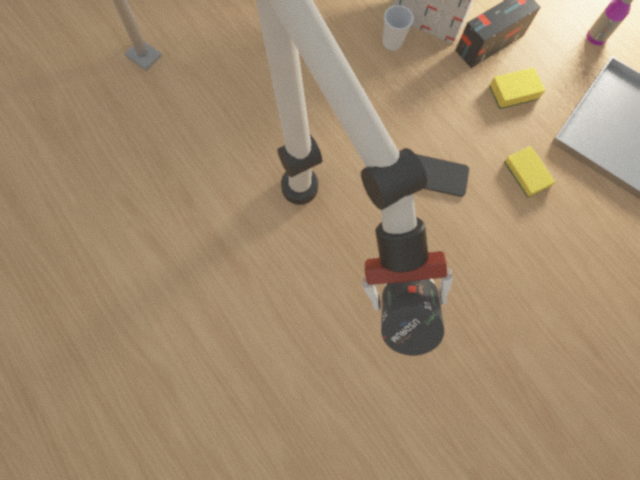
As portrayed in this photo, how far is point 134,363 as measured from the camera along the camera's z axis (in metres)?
1.04

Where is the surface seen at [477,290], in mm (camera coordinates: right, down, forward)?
(325, 104, 1106)

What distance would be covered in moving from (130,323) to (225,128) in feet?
1.53

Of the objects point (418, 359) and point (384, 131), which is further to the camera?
point (418, 359)

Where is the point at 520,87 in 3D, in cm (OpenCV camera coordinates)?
(45.6, -34.7, 121.9)

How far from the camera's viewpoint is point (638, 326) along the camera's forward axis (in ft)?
3.60

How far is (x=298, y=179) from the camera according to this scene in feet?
3.48

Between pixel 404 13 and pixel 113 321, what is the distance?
3.024 ft

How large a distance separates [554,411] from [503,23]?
0.83 m

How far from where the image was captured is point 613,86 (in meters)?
1.27

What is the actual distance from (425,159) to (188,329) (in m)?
0.62

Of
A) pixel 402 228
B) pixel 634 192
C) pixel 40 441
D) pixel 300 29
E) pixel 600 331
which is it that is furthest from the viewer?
pixel 634 192

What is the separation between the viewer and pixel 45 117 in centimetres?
119.1

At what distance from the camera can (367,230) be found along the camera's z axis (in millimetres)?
1138

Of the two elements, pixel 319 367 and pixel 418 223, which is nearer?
pixel 418 223

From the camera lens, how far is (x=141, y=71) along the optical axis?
123.6 cm

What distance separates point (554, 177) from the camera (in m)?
1.19
